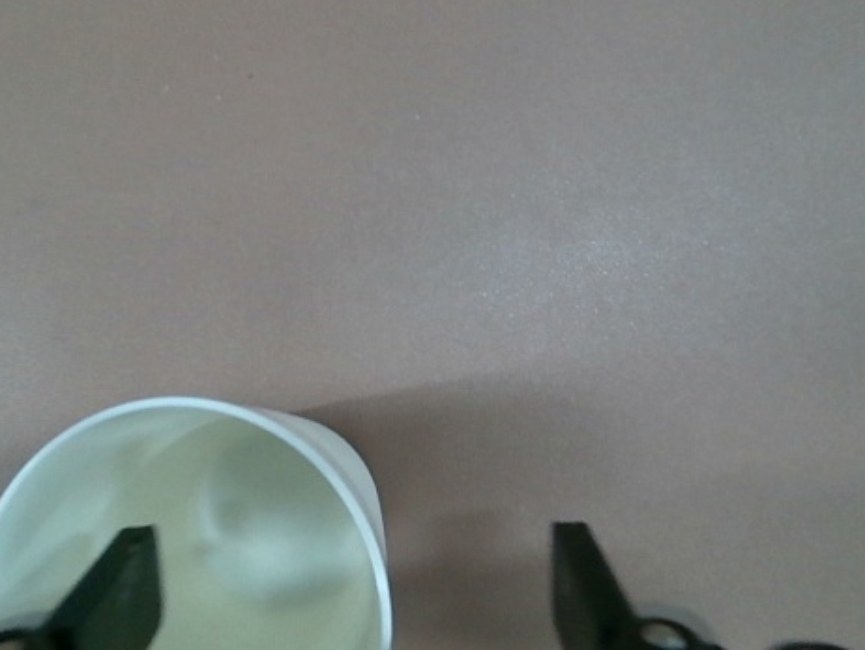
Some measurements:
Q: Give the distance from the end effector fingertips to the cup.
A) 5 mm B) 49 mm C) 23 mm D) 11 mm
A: B
